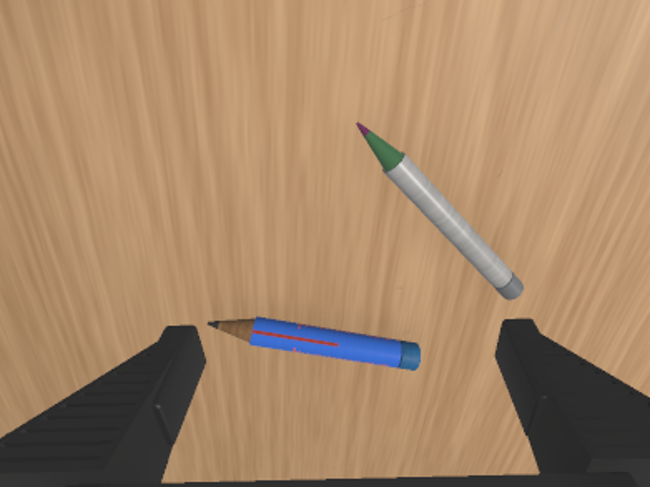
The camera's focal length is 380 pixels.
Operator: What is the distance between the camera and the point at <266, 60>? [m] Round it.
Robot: 0.14
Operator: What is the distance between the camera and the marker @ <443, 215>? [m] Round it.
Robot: 0.16
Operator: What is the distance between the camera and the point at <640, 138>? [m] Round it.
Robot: 0.15
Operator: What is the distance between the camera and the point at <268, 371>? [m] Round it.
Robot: 0.24
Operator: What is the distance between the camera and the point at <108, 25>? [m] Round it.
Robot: 0.13
